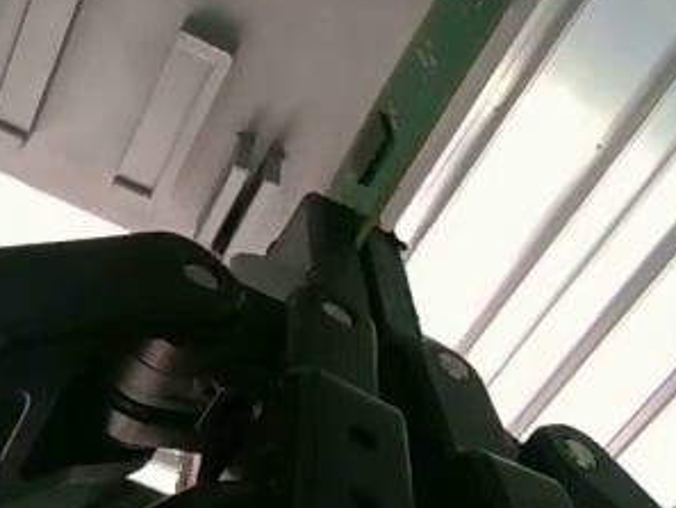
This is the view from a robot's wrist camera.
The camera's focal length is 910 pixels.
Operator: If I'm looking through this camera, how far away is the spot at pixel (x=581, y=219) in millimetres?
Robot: 312 mm.
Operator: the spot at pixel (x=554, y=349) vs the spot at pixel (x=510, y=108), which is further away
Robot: The spot at pixel (x=554, y=349).
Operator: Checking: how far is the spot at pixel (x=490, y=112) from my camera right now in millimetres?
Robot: 294 mm.
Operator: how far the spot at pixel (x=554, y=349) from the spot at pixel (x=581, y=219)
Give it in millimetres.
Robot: 53 mm.
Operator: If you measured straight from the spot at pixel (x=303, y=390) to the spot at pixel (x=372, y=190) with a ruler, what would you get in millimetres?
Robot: 78 mm.
